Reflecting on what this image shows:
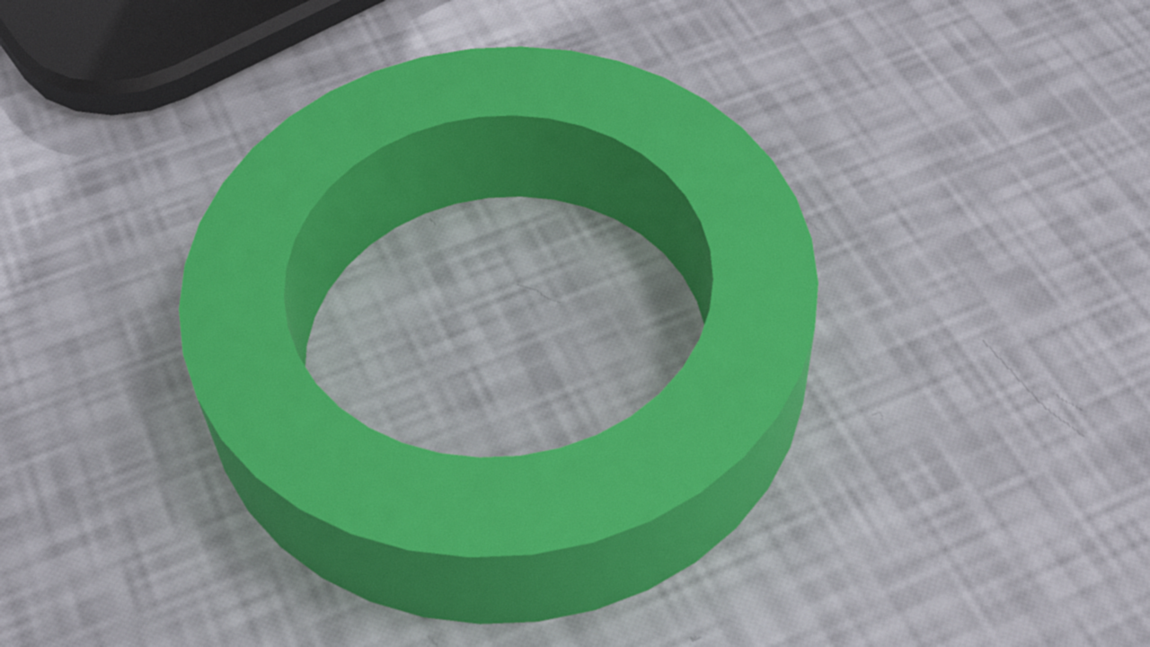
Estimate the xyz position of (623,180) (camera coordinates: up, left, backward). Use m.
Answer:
(0.028, -0.009, -0.324)

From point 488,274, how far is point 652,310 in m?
0.033

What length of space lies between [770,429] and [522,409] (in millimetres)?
52

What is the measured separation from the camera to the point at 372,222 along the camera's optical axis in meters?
0.329

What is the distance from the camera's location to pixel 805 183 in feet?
1.114

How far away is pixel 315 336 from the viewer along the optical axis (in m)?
0.320

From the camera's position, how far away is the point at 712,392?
282 mm

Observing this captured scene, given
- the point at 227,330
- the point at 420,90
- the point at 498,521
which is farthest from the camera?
the point at 420,90

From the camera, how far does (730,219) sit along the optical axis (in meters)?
0.303

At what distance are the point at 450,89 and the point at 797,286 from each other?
0.262 feet

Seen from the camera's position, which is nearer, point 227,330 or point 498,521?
point 498,521

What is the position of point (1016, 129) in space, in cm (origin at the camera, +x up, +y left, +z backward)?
(4.0, -9.1, -34.7)

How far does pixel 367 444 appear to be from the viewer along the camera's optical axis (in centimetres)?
27.7

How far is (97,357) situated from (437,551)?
0.302ft

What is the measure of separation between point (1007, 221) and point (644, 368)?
0.080 meters

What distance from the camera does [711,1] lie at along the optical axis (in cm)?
37.1

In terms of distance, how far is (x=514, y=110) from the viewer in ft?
1.051

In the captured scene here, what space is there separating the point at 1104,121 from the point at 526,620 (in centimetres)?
16.2

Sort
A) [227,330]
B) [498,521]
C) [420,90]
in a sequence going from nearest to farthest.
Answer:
[498,521] → [227,330] → [420,90]

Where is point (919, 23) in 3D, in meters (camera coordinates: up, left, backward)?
(0.065, -0.075, -0.365)

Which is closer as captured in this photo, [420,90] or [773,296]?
[773,296]

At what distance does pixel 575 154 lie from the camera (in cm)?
32.5

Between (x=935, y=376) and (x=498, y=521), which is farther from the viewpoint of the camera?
(x=935, y=376)
